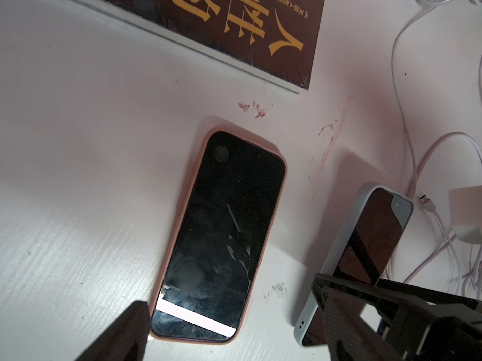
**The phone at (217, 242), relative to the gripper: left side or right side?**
left

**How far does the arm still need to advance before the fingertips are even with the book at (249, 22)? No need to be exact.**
14 centimetres

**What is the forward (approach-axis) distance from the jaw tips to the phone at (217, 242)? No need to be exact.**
8 centimetres

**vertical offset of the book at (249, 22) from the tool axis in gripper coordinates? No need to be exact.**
up 11 centimetres

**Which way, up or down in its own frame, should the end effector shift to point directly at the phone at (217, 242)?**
down

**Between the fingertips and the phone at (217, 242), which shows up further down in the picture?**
the fingertips

